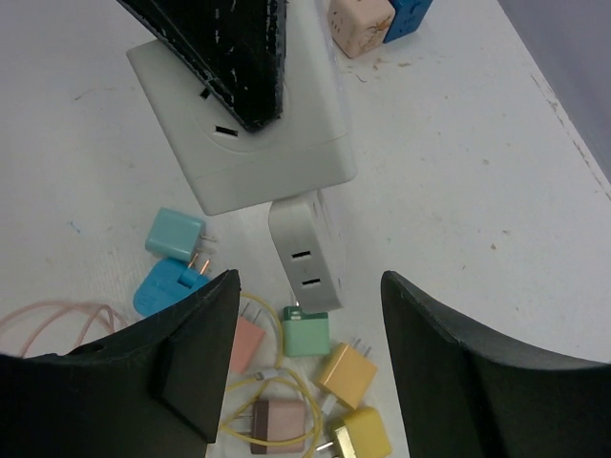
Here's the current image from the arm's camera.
For the pink charger at (249, 336), the stationary target, which direction must the yellow charger at (347, 377) be moved horizontally in the image?
Options: left | right
-> left
Starting from the pink charger at (249, 336), which way in the image do you go to reach the white plug at (304, 231): up or down?
Options: up | down
-> up
The pink charger at (249, 336) doesn't move, so does the white plug at (304, 231) have to travel farther from the camera or closer to the camera to get to it?
Options: farther | closer
-> farther
i need to know: does the yellow charger at (347, 377) go farther from the camera or closer to the camera when it's moved to the white plug at (304, 231)?
Options: closer | farther
-> closer
On the screen, to get to the white plug at (304, 231), which vertical direction does the yellow charger at (347, 377) need to take?
Options: down | up
-> up
